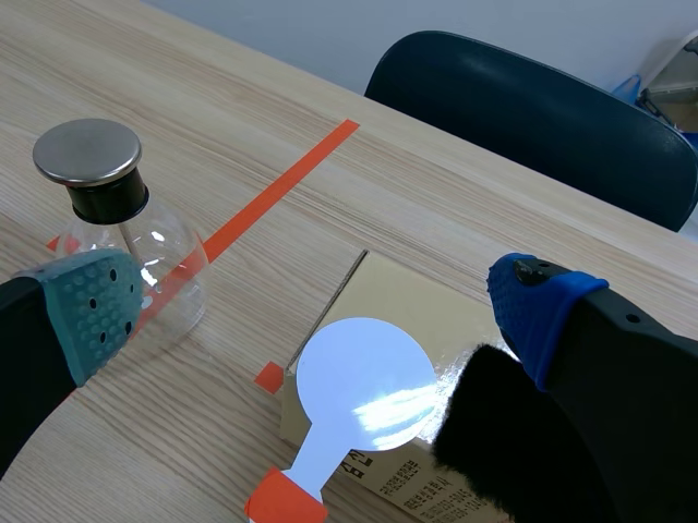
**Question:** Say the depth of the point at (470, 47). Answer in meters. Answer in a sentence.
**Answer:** The estimated depth of the point at (470, 47) from the camera is 0.566 meters.

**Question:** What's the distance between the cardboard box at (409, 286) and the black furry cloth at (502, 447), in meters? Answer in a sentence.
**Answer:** The cardboard box at (409, 286) and the black furry cloth at (502, 447) are 0.097 meters apart.

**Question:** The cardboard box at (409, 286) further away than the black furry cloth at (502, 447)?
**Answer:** yes

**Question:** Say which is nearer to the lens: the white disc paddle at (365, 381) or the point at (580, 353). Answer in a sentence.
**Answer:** Of the two, the white disc paddle at (365, 381) and the point at (580, 353), the one nearest the camera is the point at (580, 353).

